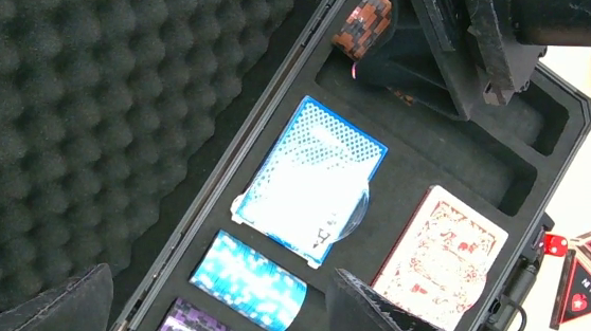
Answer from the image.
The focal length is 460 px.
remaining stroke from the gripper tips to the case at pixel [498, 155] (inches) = 6.6
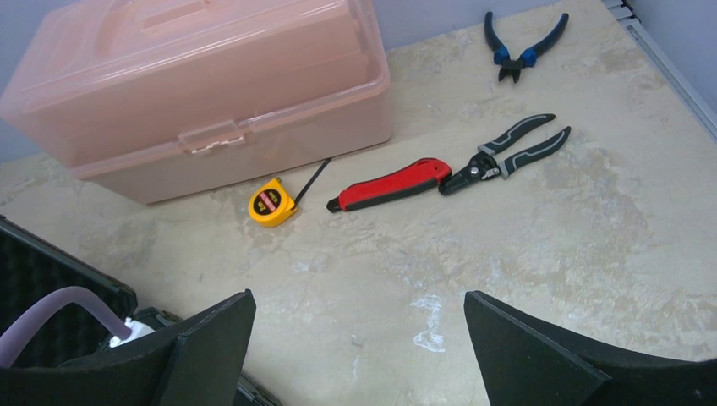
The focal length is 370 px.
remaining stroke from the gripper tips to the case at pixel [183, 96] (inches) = 11.3
